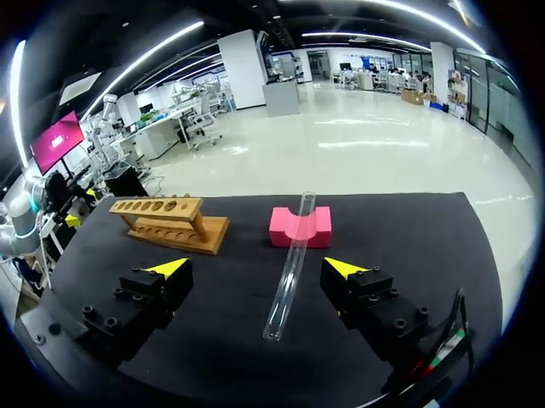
(1) How far does the untouched test tube @ (289, 263) lie from the point of view of this shot in meters? Just the number.
Solution: 0.21
(2) How far is it from pixel (174, 225) over to the untouched test tube @ (289, 263) in meters? Just the number.
Solution: 0.22
(3) When you look at this photo, can you tell me which of the two, pixel (331, 92) or pixel (394, 133), is positioned farther away from the camera that took it?
Solution: pixel (331, 92)
(4) how far is pixel (151, 160) from pixel (331, 92) in real life
Answer in meters. Just the number.
Solution: 5.29
(5) Report the depth value at pixel (238, 73). Answer in meters. Just the number.
Solution: 4.01
(6) What distance separates pixel (320, 52) from the camera in meters? Just the number.
Solution: 4.45
